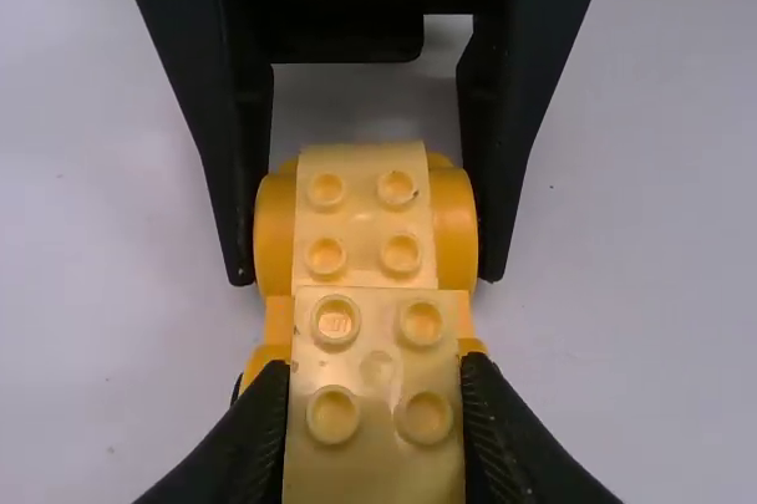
(1) How far away is the pale yellow block @ 376,417 from the hand's fingertips? Reply in plain English.
Solution: Distance from the fingertips to the pale yellow block @ 376,417: 11 mm.
